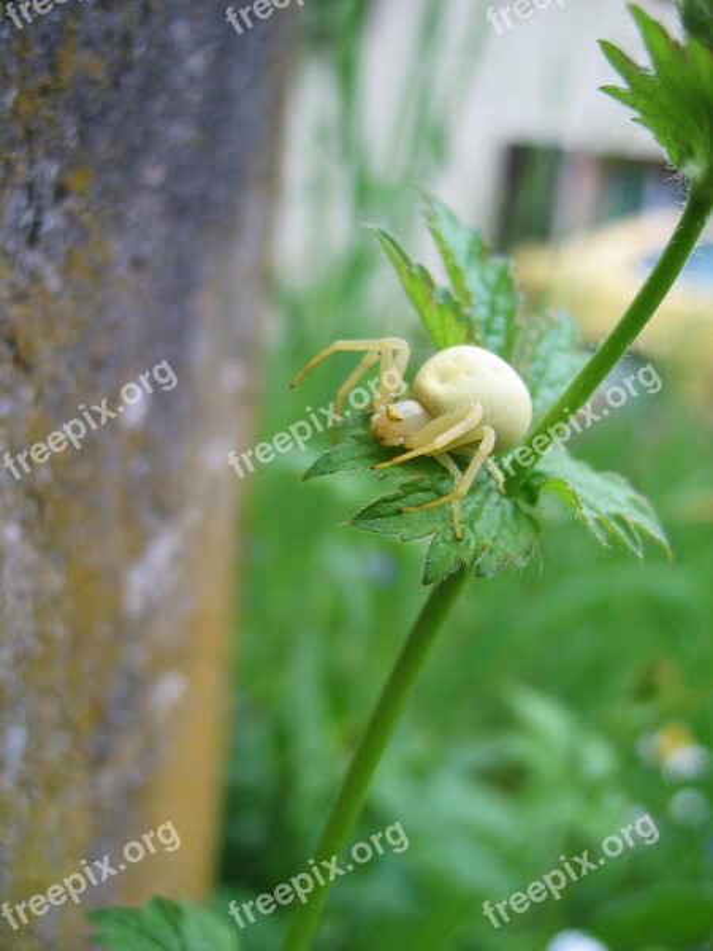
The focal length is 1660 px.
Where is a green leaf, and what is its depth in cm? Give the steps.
Position in the image: (427, 484)
Endpoints: (325, 454), (529, 558)
Size in pixels = sqrt((529 - 325)^2 + (558 - 454)^2) = 229 px
Real size ≈ 1.8 cm
Depth = focal length * real size / size in pixels = 1660 * 1.8 / 229 = 13.0 cm
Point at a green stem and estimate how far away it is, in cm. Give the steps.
Position in the image: (374, 752)
Endpoints: (289, 948), (460, 571)
Size in pixels = sqrt((460 - 289)^2 + (948 - 571)^2) = 414 px
Real size ≈ 3.2 cm
Depth = focal length * real size / size in pixels = 1660 * 3.2 / 414 = 12.8 cm
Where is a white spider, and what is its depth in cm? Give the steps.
Position in the image: (441, 408)
Endpoints: (317, 354), (520, 439)
Size in pixels = sqrt((520 - 317)^2 + (439 - 354)^2) = 220 px
Real size ≈ 1.7 cm
Depth = focal length * real size / size in pixels = 1660 * 1.7 / 220 = 12.8 cm
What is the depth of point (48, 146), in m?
0.14
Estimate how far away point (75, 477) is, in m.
0.16
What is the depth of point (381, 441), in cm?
13.2
